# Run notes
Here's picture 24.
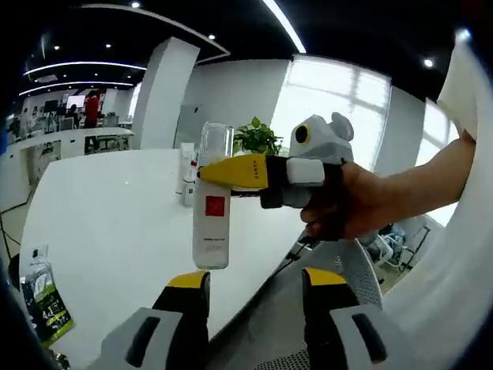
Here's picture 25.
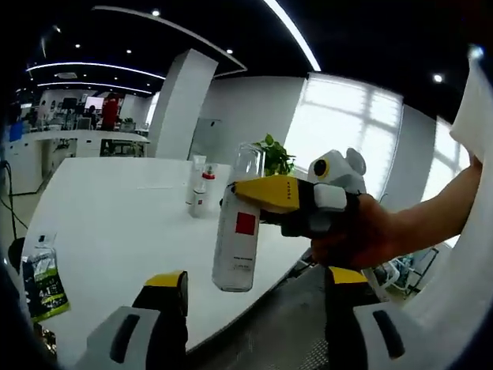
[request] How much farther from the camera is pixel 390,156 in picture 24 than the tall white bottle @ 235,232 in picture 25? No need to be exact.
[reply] 159 centimetres
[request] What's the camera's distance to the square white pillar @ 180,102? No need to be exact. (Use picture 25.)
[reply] 254 centimetres
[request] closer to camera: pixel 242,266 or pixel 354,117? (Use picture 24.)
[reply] pixel 242,266
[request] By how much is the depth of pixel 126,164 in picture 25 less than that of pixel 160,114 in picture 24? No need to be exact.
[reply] 166 centimetres
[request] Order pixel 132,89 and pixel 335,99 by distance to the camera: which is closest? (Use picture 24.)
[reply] pixel 335,99
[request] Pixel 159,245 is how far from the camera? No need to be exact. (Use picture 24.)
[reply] 30 centimetres
